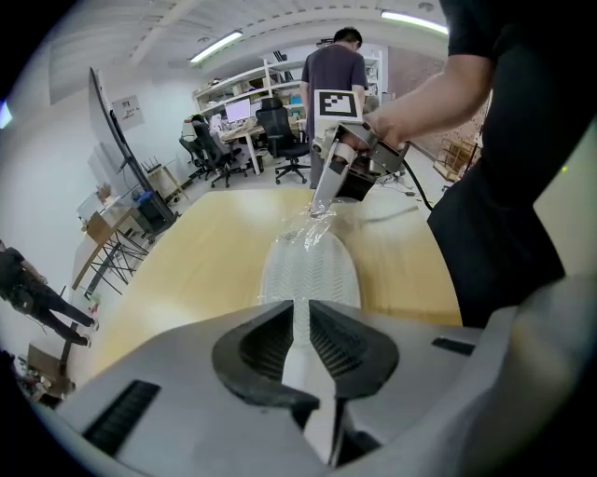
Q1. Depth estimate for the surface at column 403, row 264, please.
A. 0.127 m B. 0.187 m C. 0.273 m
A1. B

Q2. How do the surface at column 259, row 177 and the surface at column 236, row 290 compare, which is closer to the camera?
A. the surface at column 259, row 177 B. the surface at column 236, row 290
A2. B

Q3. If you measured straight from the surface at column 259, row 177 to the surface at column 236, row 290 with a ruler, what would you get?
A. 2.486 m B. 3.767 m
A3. A

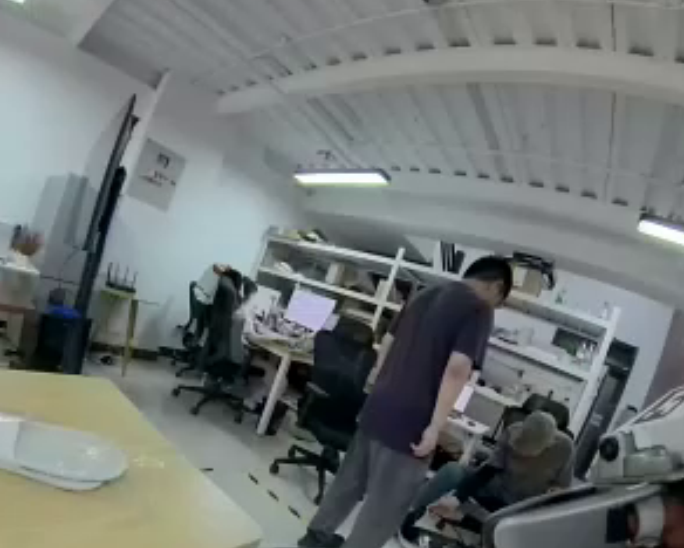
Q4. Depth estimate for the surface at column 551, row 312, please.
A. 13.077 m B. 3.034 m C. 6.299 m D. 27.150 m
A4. B

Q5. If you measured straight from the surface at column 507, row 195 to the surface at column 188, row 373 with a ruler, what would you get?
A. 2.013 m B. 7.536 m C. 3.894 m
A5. C

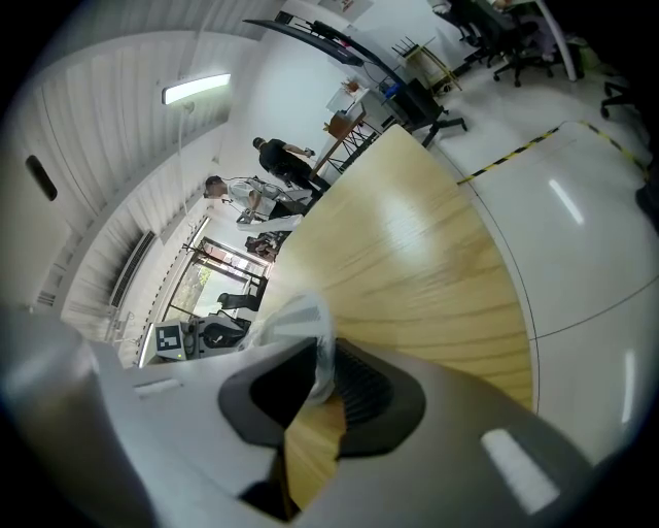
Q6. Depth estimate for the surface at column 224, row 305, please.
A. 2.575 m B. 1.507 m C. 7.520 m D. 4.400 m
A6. A

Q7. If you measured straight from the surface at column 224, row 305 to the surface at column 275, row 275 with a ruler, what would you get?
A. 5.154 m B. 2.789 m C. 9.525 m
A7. B

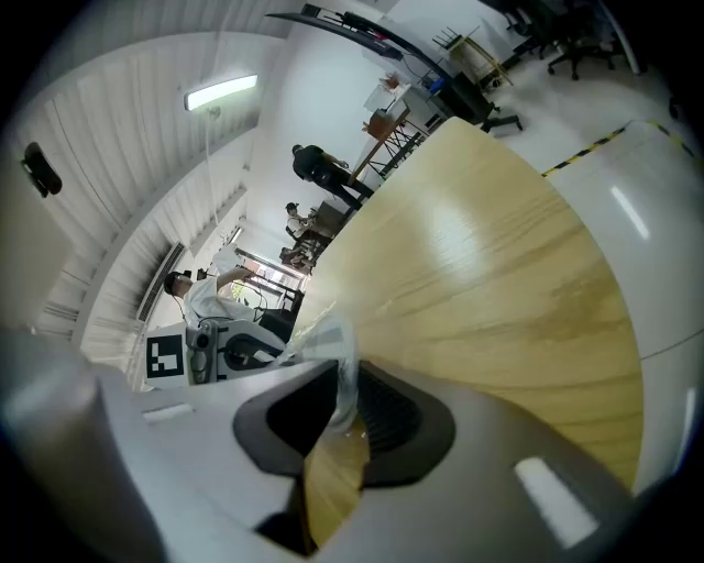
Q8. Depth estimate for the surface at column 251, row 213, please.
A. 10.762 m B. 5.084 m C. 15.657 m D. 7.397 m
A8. B

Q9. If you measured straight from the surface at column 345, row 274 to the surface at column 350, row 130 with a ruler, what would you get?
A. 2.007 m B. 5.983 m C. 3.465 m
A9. C

